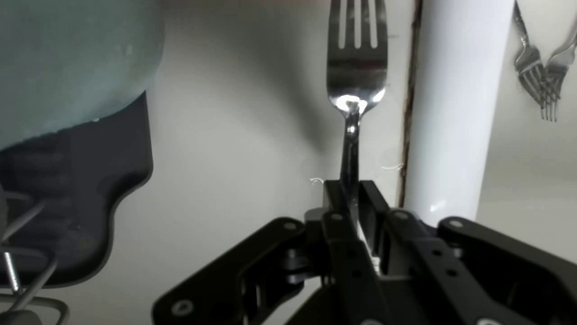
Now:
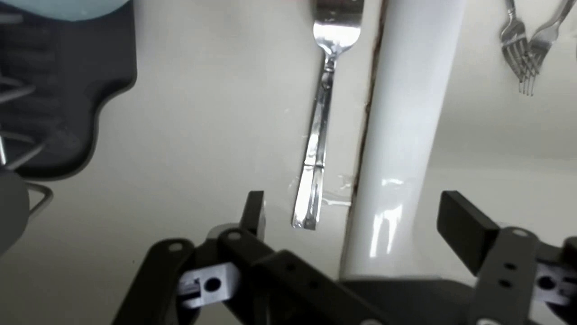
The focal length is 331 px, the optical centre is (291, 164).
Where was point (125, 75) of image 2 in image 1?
[140, 167]
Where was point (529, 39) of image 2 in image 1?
[545, 65]
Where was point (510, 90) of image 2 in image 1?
[531, 117]
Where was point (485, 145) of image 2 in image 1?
[513, 175]
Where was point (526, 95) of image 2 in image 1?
[549, 121]
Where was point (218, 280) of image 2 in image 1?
on the gripper
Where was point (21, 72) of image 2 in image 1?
[29, 176]
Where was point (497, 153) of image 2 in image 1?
[527, 183]
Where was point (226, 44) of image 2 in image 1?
[245, 119]
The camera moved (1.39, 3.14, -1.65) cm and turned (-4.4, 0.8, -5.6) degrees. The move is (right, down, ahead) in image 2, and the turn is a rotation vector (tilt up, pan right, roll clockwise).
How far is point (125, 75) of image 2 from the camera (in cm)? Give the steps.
Match in image 1: (140, 167)
Lens distortion: small
Without the rotation = (140, 167) rotated by (4.4, -0.8, 5.6) degrees = (135, 126)
Parallax in y = 126 - 75 = 51 px
Pixels from centre = 126 - 164 = -38 px
Depth = (focal length · move down - pixels from centre · move ahead) / parallax = (331 · 3.14 - (-38) · (-1.65)) / 51 = (1039.34 - 62.7) / 51 = 976.64 / 51 = 19.1 cm
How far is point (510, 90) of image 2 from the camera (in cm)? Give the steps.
Match in image 1: (531, 117)
Lens distortion: small
Without the rotation = (531, 117) rotated by (4.4, -0.8, 5.6) degrees = (531, 115)
Parallax in y = 115 - 90 = 25 px
Pixels from centre = 115 - 164 = -49 px
Depth = (focal length · move down - pixels from centre · move ahead) / parallax = (331 · 3.14 - (-49) · (-1.65)) / 25 = (1039.34 - 80.85) / 25 = 958.49 / 25 = 38.3 cm
